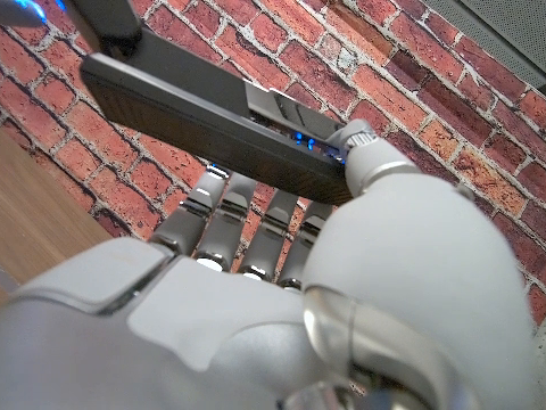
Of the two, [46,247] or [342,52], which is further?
[342,52]

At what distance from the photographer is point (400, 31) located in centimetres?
59.0

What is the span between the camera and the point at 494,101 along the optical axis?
1.919ft

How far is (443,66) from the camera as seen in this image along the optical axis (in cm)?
58.6

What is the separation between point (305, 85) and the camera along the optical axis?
58.8 cm

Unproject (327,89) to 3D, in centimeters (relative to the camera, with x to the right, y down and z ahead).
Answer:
(12.4, -24.4, 58.8)

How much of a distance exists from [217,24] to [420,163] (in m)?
0.550

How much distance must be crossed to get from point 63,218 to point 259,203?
36.7 cm

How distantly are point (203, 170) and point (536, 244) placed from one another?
29.74 inches

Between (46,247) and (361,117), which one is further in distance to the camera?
(361,117)

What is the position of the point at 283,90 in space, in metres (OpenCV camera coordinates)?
(0.025, -0.241, 0.586)

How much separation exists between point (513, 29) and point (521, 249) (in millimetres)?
1087

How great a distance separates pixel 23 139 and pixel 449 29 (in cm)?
100.3

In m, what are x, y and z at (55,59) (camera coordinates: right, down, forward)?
(-0.498, -0.306, 0.592)

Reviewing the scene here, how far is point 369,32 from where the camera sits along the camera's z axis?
0.601 m

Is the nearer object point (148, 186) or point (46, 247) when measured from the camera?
point (46, 247)

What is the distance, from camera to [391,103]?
588 millimetres

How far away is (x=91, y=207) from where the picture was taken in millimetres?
558

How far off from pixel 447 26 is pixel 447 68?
0.099m

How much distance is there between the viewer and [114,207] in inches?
21.92

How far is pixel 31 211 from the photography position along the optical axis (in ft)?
1.349
